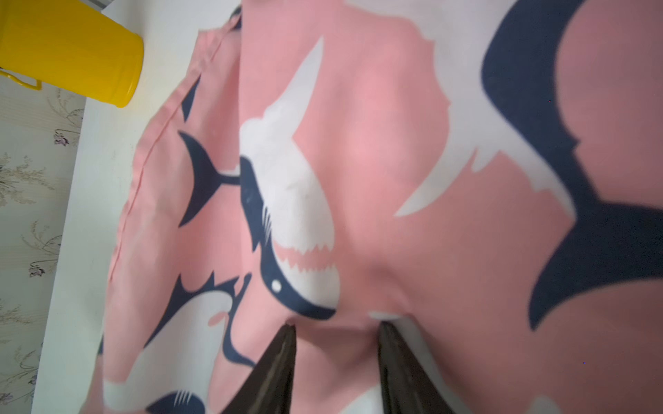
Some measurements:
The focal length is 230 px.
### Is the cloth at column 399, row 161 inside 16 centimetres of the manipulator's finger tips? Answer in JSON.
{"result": true}

